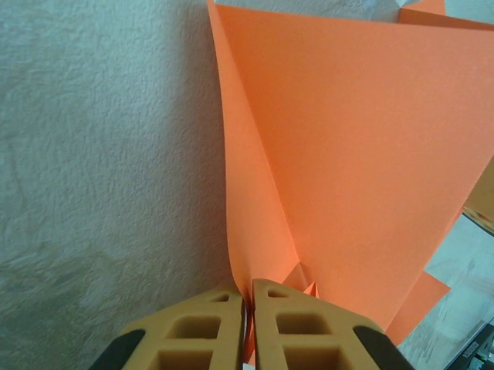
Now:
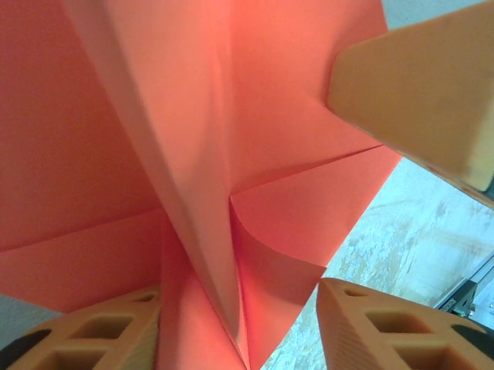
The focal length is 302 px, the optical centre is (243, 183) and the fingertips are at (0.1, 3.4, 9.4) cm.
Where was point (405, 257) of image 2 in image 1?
[443, 307]
